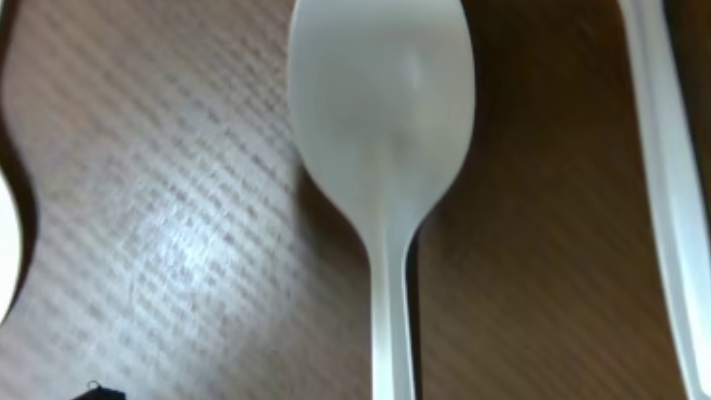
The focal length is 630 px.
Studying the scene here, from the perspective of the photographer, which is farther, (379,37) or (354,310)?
(354,310)

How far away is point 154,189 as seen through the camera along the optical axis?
0.146 metres

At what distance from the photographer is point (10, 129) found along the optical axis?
5.69 inches

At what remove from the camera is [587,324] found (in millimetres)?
145

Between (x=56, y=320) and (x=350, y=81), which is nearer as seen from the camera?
(x=350, y=81)

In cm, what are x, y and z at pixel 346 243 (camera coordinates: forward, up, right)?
(14.6, -1.0, -0.2)

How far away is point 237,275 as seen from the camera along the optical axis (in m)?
0.150

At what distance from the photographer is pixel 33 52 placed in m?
0.139

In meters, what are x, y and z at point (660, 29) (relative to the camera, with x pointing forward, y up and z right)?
(0.124, 0.035, 0.063)

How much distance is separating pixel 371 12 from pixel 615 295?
0.086m

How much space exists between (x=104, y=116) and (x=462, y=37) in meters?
0.079

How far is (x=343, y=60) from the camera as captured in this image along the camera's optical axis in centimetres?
13.1

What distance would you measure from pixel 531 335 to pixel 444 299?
23 mm

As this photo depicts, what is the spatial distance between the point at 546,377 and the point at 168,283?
0.094m

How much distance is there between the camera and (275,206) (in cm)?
14.4

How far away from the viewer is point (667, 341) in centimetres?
14.5

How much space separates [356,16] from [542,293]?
76mm

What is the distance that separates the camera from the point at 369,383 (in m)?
0.155

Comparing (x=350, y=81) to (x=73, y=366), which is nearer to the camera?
(x=350, y=81)

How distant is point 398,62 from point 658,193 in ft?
0.212

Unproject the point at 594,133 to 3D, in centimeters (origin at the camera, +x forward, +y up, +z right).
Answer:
(13.3, 1.5, 5.3)
